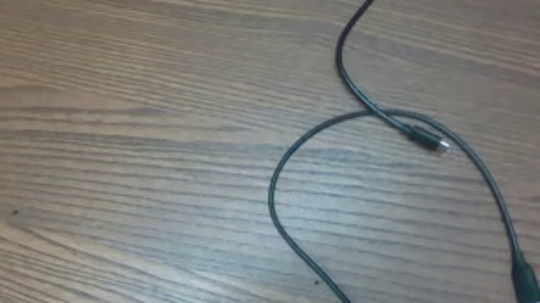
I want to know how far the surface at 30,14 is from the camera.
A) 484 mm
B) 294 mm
A
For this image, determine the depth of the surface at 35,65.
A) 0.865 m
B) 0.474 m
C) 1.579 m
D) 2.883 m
B
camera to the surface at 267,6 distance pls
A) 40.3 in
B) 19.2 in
B
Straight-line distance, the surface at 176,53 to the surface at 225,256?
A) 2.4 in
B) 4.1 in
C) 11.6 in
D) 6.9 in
D
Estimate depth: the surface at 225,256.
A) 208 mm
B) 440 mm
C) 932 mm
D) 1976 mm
B
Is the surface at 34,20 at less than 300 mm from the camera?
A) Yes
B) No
B
